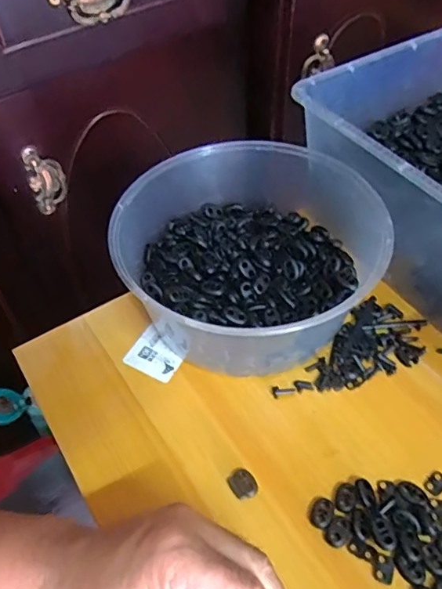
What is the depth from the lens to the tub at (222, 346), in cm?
49.2
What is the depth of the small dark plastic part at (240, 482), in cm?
40.3
